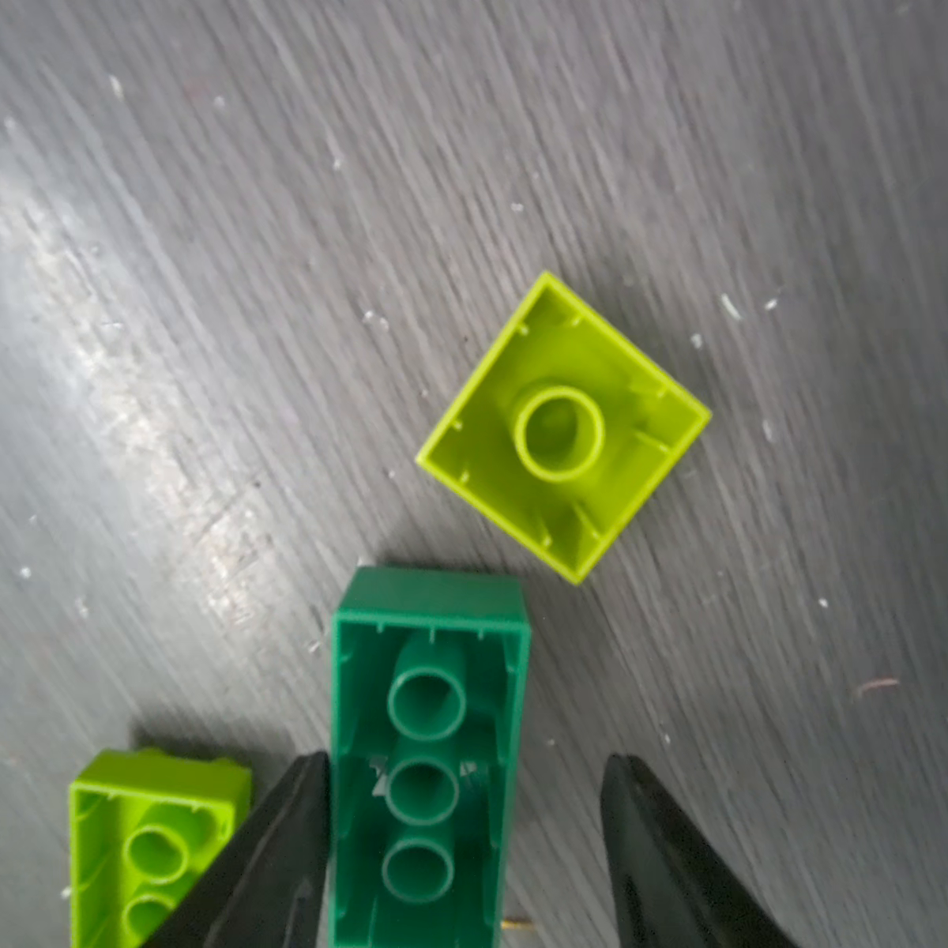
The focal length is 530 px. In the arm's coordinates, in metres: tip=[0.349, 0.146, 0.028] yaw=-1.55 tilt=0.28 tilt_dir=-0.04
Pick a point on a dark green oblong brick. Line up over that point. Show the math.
Dark green oblong brick: pixel (423, 779)
Spot straight below the gripper: (483, 781)
Offset right in the image ≈ -0.011 m
Offset up in the image ≈ 0.001 m
Image right, in the arm's axes = (cos(yaw), sin(yaw)) = (cos(-1.55), sin(-1.55)) = (0.021, -1.000)
Image up, in the arm's axes = (-sin(yaw), cos(yaw)) = (1.000, 0.021)
Move = offset right * image right + offset up * image up = -0.011 * (0.021, -1.000) + 0.001 * (1.000, 0.021) = (0.001, 0.011) m
Target = tip + move = (0.349, 0.146) + (0.001, 0.011) = (0.350, 0.157) m
Distance to move = sqrt(0.001^2 + 0.011^2) = 0.011 m
Lined up to begin with (within 0.02 m)? 0.011 < 0.02, so yes
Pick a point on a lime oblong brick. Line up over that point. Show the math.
Lime oblong brick: pixel (148, 844)
Spot straight below the gripper: (483, 781)
Offset right in the image ≈ -0.070 m
Offset up in the image ≈ -0.024 m
Image right, in the arm's axes = (cos(yaw), sin(yaw)) = (cos(-1.55), sin(-1.55)) = (0.021, -1.000)
Image up, in the arm's axes = (-sin(yaw), cos(yaw)) = (1.000, 0.021)
Move = offset right * image right + offset up * image up = -0.070 * (0.021, -1.000) + (-0.024) * (1.000, 0.021) = (-0.025, 0.069) m
Target = tip + move = (0.349, 0.146) + (-0.025, 0.069) = (0.324, 0.215) m
Distance to move = sqrt((-0.025)^2 + 0.069^2) = 0.073 m
Lined up to begin with (within 0.02 m)? 0.073 >= 0.02, so no
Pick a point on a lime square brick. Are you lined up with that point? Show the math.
Lime square brick: pixel (563, 427)
Spot straight below the gripper: (483, 781)
Offset right in the image ≈ 0.013 m
Offset up in the image ≈ 0.059 m
Image right, in the arm's axes = (cos(yaw), sin(yaw)) = (cos(-1.55), sin(-1.55)) = (0.021, -1.000)
Image up, in the arm's axes = (-sin(yaw), cos(yaw)) = (1.000, 0.021)
Move = offset right * image right + offset up * image up = 0.013 * (0.021, -1.000) + 0.059 * (1.000, 0.021) = (0.059, -0.012) m
Target = tip + move = (0.349, 0.146) + (0.059, -0.012) = (0.408, 0.134) m
Distance to move = sqrt(0.059^2 + (-0.012)^2) = 0.060 m
Lined up (within 0.02 m)? 0.060 >= 0.02, so no
